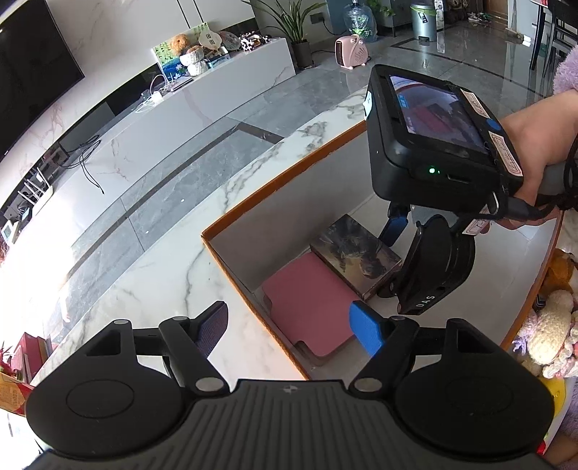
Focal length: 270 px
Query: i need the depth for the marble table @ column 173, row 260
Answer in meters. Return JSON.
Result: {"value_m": 0.341}
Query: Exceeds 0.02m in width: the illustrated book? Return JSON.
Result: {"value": true}
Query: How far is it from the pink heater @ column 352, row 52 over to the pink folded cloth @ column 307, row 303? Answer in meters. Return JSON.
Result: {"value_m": 1.778}
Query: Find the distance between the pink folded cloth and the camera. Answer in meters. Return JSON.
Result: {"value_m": 0.245}
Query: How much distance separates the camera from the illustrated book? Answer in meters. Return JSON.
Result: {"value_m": 0.255}
